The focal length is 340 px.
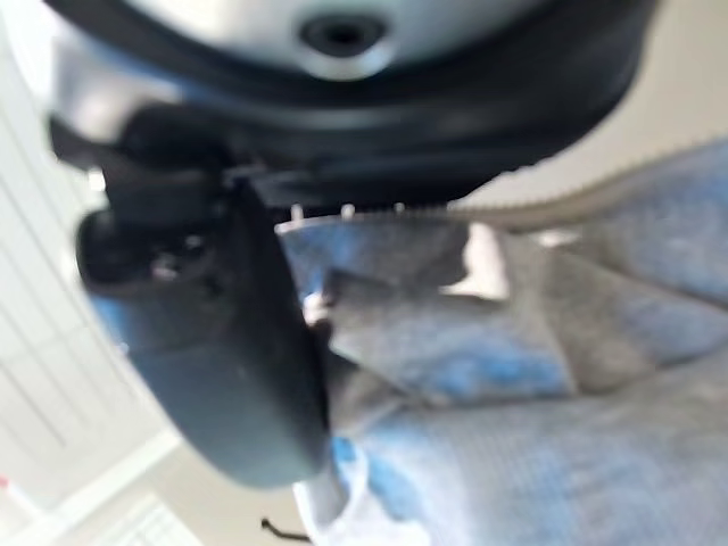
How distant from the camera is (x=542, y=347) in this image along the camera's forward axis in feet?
0.27

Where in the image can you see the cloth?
[512, 432]

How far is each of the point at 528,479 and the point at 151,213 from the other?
0.329ft

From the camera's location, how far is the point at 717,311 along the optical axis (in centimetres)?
7.2

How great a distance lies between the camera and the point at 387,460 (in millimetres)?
91

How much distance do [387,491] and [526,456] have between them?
4.1 cm

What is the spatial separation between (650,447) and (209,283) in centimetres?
10.0

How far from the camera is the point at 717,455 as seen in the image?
2.83 inches

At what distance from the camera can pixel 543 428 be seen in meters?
0.08

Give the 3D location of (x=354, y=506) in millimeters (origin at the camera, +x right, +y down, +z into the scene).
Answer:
(-3, 68, 105)

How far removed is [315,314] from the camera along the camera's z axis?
3.67 inches

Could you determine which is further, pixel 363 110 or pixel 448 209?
pixel 448 209

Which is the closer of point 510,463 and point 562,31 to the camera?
point 562,31

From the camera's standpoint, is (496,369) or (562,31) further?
(496,369)

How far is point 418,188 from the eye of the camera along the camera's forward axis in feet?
0.28

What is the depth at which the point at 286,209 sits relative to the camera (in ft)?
0.31

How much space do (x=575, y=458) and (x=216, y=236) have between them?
0.305 feet

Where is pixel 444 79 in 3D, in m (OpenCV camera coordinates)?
(0.016, -0.040, 0.066)
